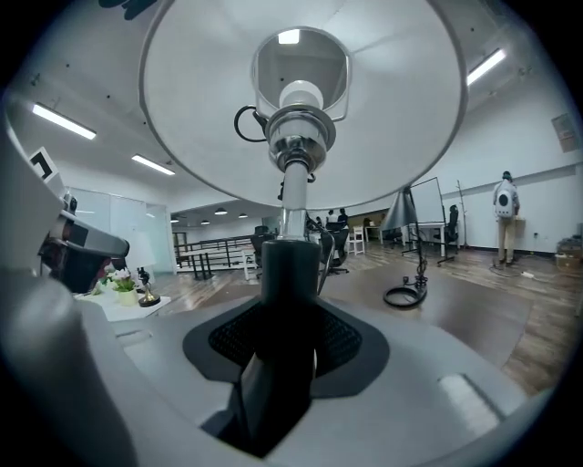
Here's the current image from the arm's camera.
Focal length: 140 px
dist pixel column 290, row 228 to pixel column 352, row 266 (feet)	10.6
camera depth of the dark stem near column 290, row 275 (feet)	0.3
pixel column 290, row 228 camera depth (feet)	0.3
